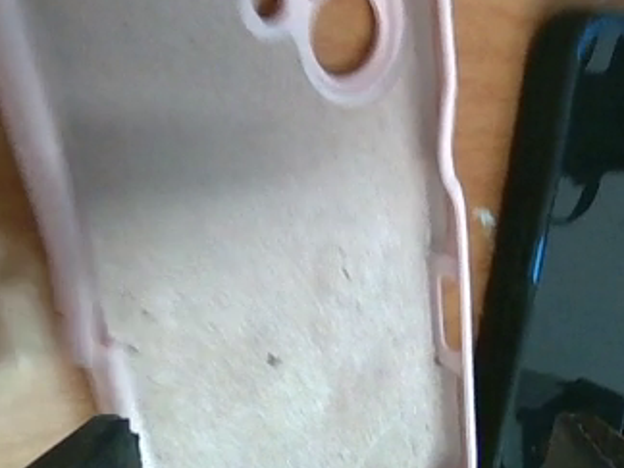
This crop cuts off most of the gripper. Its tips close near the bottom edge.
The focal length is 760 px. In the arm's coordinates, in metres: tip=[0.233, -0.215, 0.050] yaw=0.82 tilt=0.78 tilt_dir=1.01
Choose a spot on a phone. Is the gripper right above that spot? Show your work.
Phone: pixel (615, 81)
Spot straight below the gripper: (174, 350)
Gap right in the picture ≈ 0.116 m
Gap up in the picture ≈ 0.031 m
Picture right, in the arm's axes = (cos(yaw), sin(yaw)) = (cos(0.82), sin(0.82)) = (0.682, 0.731)
Picture up, in the arm's axes = (-sin(yaw), cos(yaw)) = (-0.731, 0.682)
Move = gap right · picture right + gap up · picture up = 0.116 · (0.682, 0.731) + 0.031 · (-0.731, 0.682) = (0.056, 0.106) m
Target = tip + move = (0.233, -0.215) + (0.056, 0.106) = (0.289, -0.109) m
Distance to move = √(0.056² + 0.106²) = 0.120 m
Lined up (within 0.02 m)? 0.120 ≥ 0.02, so no
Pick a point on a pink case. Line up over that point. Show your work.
Pink case: pixel (251, 216)
Spot straight below the gripper: (174, 350)
Gap right in the picture ≈ 0.018 m
Gap up in the picture ≈ 0.018 m
Picture right, in the arm's axes = (cos(yaw), sin(yaw)) = (cos(0.82), sin(0.82)) = (0.682, 0.731)
Picture up, in the arm's axes = (-sin(yaw), cos(yaw)) = (-0.731, 0.682)
Move = gap right · picture right + gap up · picture up = 0.018 · (0.682, 0.731) + 0.018 · (-0.731, 0.682) = (-0.001, 0.025) m
Target = tip + move = (0.233, -0.215) + (-0.001, 0.025) = (0.232, -0.190) m
Distance to move = √((-0.001)² + 0.025²) = 0.025 m
Lined up before moving (within 0.02 m)? 0.025 ≥ 0.02, so no
